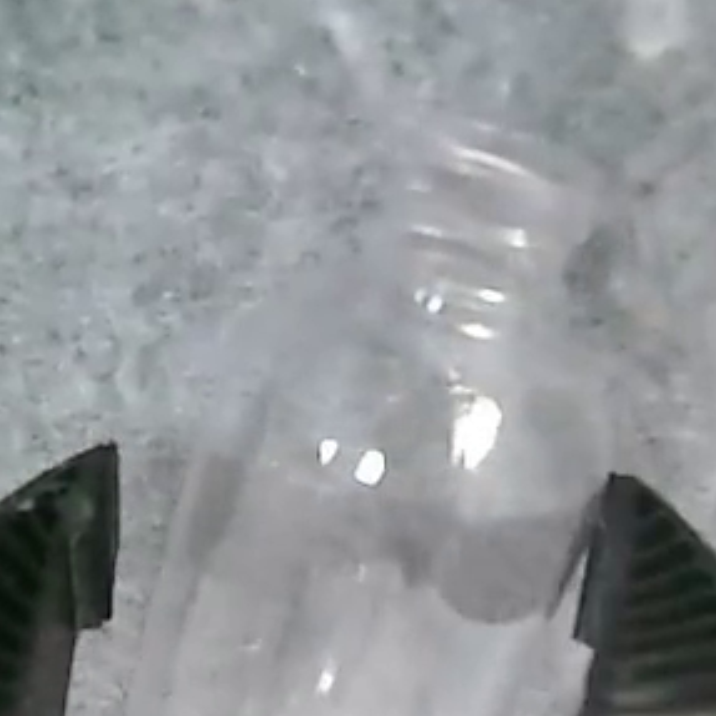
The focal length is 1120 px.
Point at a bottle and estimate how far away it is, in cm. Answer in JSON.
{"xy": [375, 535], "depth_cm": 14.9}
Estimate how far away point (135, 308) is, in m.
0.135
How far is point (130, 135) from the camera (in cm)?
12.5
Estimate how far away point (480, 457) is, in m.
0.143
